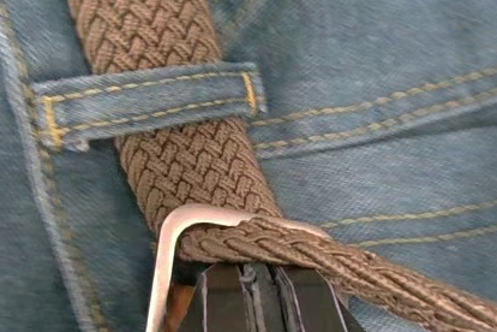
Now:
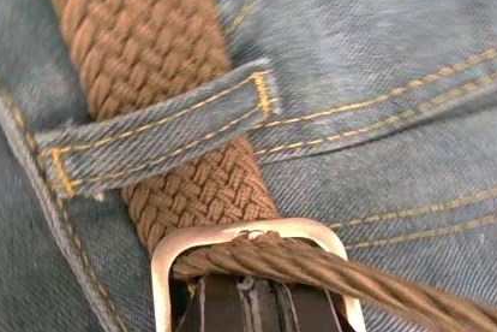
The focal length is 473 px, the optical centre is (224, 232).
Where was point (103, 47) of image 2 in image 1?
moved
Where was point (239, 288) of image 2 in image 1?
on the gripper
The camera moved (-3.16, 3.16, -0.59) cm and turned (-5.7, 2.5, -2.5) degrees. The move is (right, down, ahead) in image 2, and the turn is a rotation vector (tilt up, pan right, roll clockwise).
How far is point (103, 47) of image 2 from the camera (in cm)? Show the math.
In image 1: it moved, so can't triangulate
Depth ~ 9.4 cm
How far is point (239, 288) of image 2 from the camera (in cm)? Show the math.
In image 1: it moves with the camera, so can't triangulate
Depth ~ 7.7 cm
